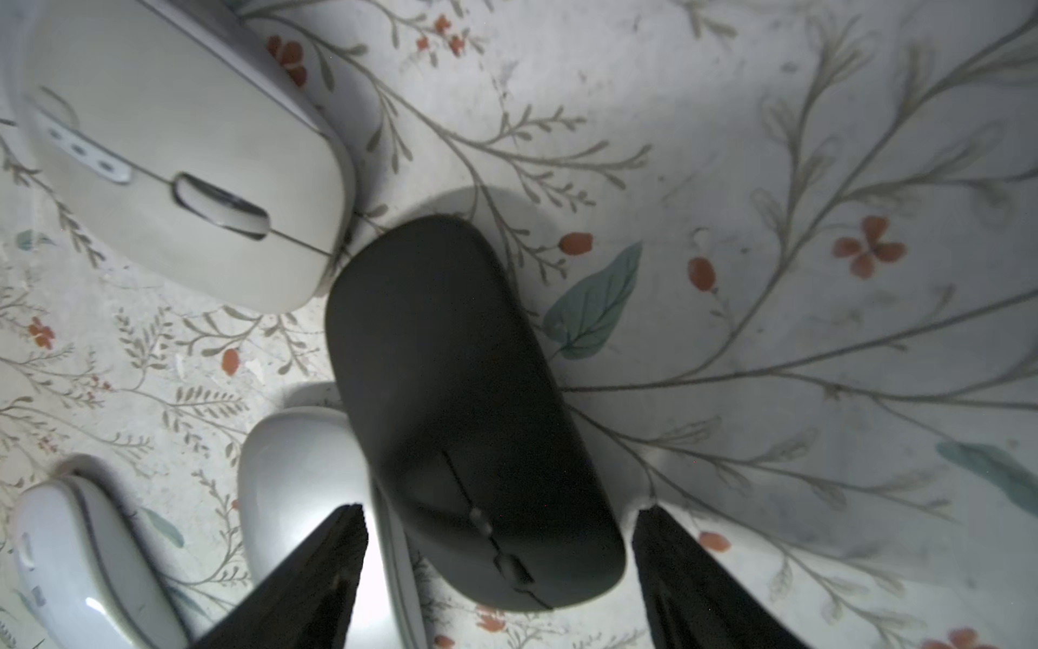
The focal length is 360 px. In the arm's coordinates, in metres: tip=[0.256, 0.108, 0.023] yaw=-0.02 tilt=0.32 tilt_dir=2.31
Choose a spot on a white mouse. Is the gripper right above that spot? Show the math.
White mouse: pixel (99, 602)
Going straight down, the gripper lands at: (505, 526)
Error right in the picture ≈ -0.179 m
Error up in the picture ≈ -0.076 m
Picture right, in the arm's axes = (cos(yaw), sin(yaw)) = (cos(-0.02), sin(-0.02)) = (1.000, -0.020)
Picture up, in the arm's axes = (-sin(yaw), cos(yaw)) = (0.020, 1.000)
Move = error right × picture right + error up × picture up = -0.179 × (1.000, -0.020) + (-0.076) × (0.020, 1.000) = (-0.181, -0.072) m
Target = tip + move = (0.256, 0.108) + (-0.181, -0.072) = (0.075, 0.036) m
Length of the move = √((-0.181)² + (-0.072)²) = 0.195 m
Lined up (within 0.02 m)? 0.195 ≥ 0.02, so no
